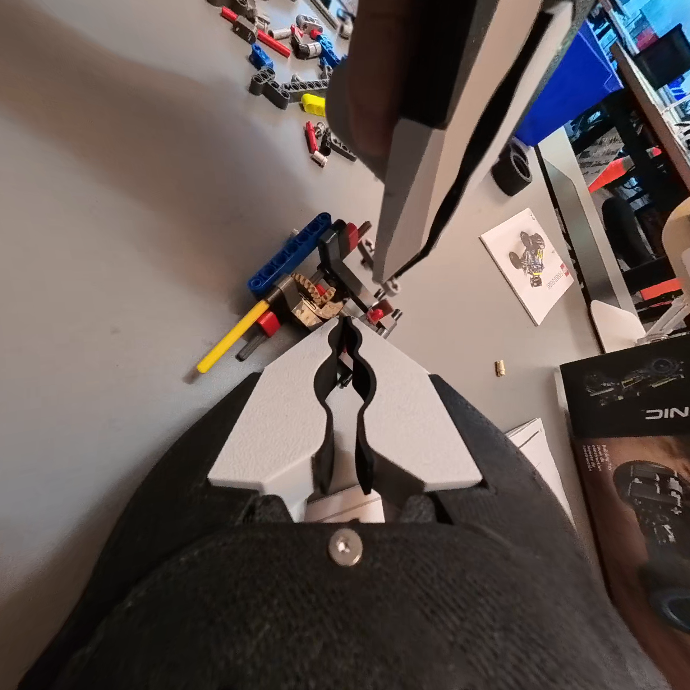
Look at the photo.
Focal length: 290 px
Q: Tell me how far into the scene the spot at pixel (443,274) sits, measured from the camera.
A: 23.4 centimetres or so.
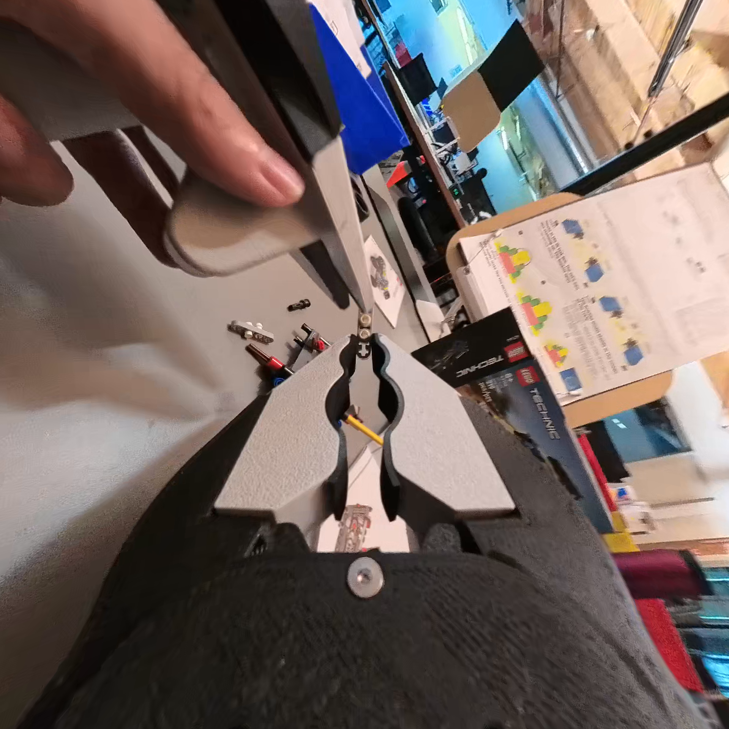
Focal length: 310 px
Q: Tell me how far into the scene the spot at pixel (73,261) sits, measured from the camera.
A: 13.8 centimetres or so.
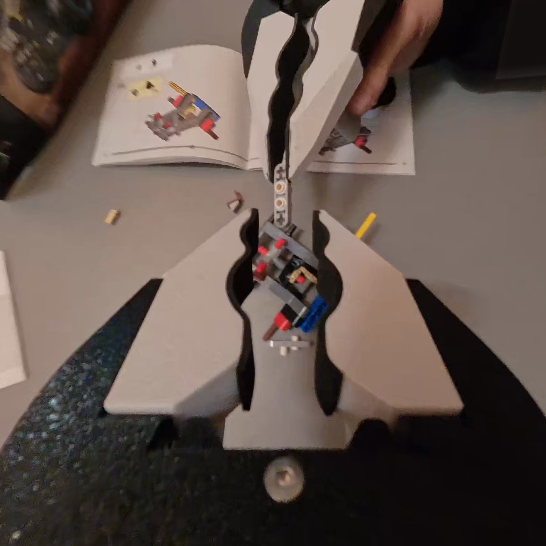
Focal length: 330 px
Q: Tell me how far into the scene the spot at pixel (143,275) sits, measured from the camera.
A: 26.6 centimetres or so.
